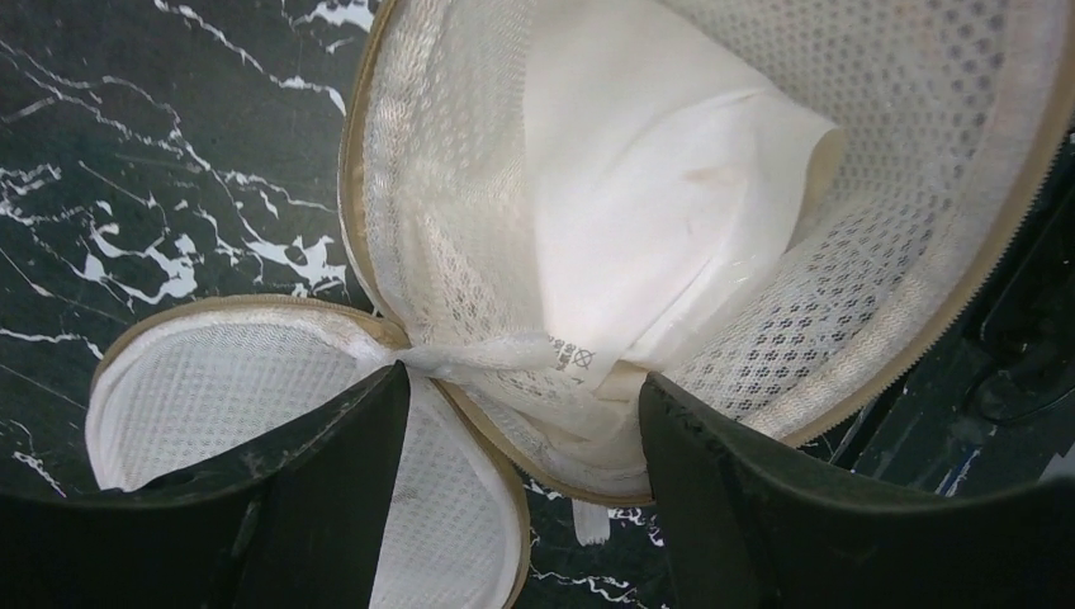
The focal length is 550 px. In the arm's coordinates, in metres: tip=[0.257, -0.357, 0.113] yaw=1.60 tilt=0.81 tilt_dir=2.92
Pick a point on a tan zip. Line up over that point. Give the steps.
Tan zip: pixel (819, 425)
Going straight down, the gripper lands at: (520, 378)
Gap right in the image ≈ 0.072 m
Gap up in the image ≈ -0.009 m
Image right, in the arm's axes = (cos(yaw), sin(yaw)) = (cos(1.60), sin(1.60)) = (-0.029, 1.000)
Image up, in the arm's axes = (-sin(yaw), cos(yaw)) = (-1.000, -0.029)
Move = gap right * image right + gap up * image up = 0.072 * (-0.029, 1.000) + (-0.009) * (-1.000, -0.029) = (0.007, 0.072) m
Goal = tip + move = (0.257, -0.357) + (0.007, 0.072) = (0.264, -0.285) m
Distance to move = sqrt(0.007^2 + 0.072^2) = 0.072 m
Lined up before the move (within 0.02 m)? 0.072 >= 0.02, so no
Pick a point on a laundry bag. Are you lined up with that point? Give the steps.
Laundry bag: pixel (692, 189)
Going straight down, the gripper lands at: (520, 378)
Gap right in the image ≈ 0.059 m
Gap up in the image ≈ 0.054 m
Image right, in the arm's axes = (cos(yaw), sin(yaw)) = (cos(1.60), sin(1.60)) = (-0.029, 1.000)
Image up, in the arm's axes = (-sin(yaw), cos(yaw)) = (-1.000, -0.029)
Move = gap right * image right + gap up * image up = 0.059 * (-0.029, 1.000) + 0.054 * (-1.000, -0.029) = (-0.056, 0.057) m
Goal = tip + move = (0.257, -0.357) + (-0.056, 0.057) = (0.201, -0.300) m
Distance to move = sqrt((-0.056)^2 + 0.057^2) = 0.080 m
Lined up (within 0.02 m)? 0.080 >= 0.02, so no
